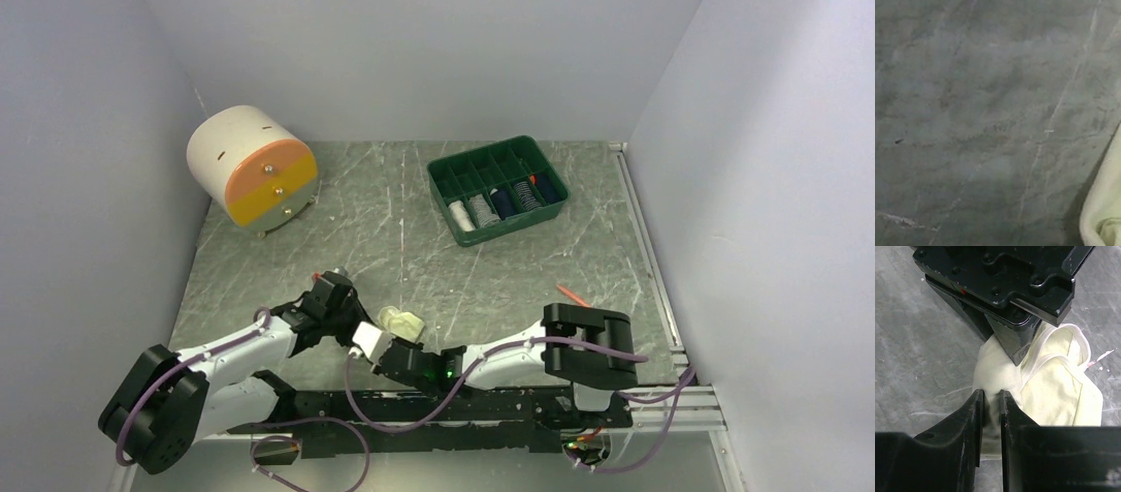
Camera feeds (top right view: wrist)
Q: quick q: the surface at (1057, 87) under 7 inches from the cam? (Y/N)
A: Y
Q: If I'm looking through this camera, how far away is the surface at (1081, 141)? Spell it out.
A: Five inches
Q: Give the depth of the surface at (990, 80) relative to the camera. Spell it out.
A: Five inches
